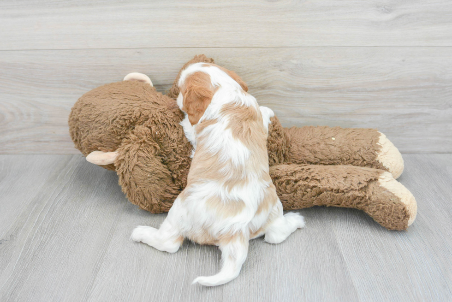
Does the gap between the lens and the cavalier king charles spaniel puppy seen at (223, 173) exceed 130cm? no
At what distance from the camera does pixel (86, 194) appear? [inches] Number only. 32.7
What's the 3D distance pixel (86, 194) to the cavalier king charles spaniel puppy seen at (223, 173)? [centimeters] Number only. 29.4
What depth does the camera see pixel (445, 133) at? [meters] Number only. 0.915
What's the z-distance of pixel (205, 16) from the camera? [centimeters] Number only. 79.8
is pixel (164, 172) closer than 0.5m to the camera no
